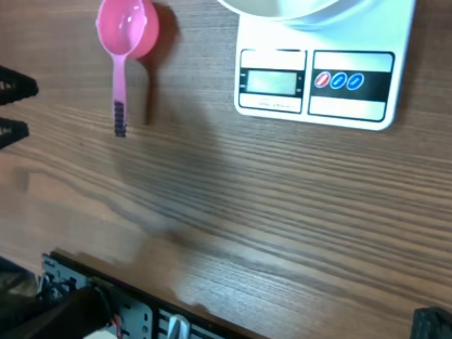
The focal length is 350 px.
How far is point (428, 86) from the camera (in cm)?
28.4
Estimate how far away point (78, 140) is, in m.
0.500
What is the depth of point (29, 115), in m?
0.549
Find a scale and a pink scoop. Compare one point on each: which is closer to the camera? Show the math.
Scale: at (319, 76), depth ≈ 30.6 cm
Pink scoop: at (127, 20), depth ≈ 41.2 cm
Depths: 30.6 < 41.2
Closer: scale
